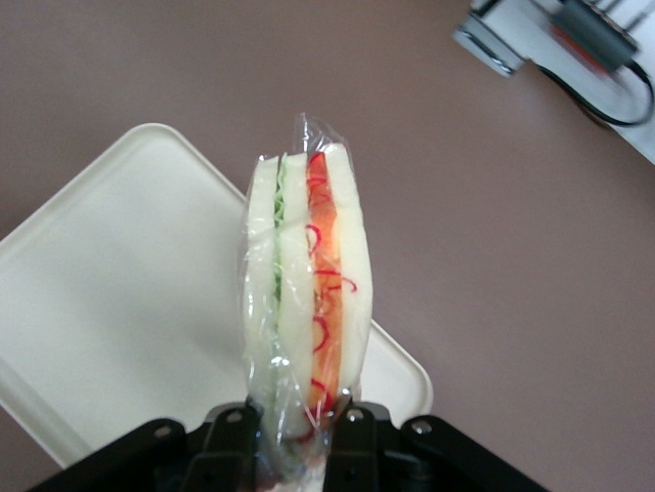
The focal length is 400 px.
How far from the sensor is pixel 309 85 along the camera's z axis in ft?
1.335

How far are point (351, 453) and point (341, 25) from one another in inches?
17.22

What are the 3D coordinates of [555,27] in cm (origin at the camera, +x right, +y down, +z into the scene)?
(24.5, -24.0, 42.8)

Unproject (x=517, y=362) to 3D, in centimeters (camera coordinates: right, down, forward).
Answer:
(18.1, 11.3, 38.2)

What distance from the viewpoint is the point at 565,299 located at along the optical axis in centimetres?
39.6

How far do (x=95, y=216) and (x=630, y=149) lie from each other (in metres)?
0.558

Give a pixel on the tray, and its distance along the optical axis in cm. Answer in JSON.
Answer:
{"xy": [112, 296], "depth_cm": 35.8}

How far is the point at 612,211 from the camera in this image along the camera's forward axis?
1.359ft

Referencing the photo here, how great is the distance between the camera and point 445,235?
395 millimetres

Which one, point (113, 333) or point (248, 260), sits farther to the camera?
point (113, 333)

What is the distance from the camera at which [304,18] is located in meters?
0.418

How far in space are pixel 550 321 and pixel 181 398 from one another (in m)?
0.359

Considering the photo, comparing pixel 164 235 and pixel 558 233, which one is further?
pixel 558 233

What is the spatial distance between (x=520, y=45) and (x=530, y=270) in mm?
247

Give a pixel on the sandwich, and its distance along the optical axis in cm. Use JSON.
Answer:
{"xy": [307, 296], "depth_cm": 13.8}

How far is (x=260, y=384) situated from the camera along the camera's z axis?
0.133 meters

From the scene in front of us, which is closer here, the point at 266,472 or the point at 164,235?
the point at 266,472

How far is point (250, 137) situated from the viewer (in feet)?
1.290

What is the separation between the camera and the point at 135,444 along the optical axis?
97 millimetres
